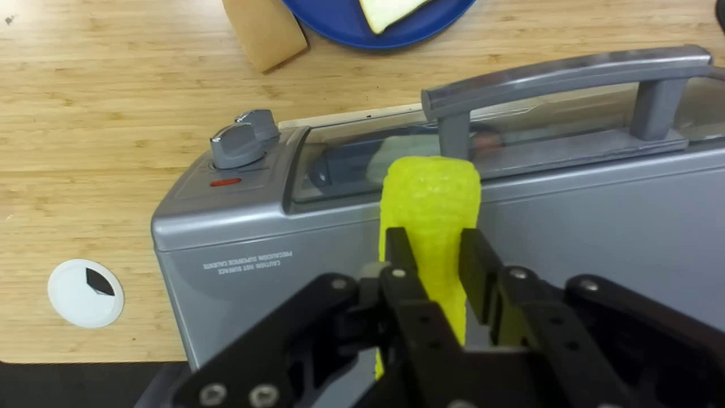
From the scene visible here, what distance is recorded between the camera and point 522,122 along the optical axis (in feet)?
0.910

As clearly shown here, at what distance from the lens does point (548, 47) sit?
43.2 centimetres

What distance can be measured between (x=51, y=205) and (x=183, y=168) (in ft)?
0.545

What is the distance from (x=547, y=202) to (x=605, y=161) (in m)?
0.036

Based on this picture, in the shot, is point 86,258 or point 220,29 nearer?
point 220,29

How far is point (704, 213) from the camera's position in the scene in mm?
219

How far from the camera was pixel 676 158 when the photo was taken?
21.0 cm

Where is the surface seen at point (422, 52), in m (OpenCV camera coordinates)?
(0.062, -0.161, 0.435)

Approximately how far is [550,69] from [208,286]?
0.682 feet

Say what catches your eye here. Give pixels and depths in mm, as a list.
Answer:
- toaster oven (572, 226): 222 mm

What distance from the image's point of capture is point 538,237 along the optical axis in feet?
0.737

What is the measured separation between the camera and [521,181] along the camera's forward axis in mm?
214

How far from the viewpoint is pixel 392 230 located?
16.2cm

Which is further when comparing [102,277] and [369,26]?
[102,277]

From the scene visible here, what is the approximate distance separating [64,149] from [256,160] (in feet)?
1.068

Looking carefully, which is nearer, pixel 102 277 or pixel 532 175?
pixel 532 175

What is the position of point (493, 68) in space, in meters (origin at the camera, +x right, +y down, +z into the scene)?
(0.138, -0.145, 0.439)

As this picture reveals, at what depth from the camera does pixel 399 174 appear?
7.02 inches
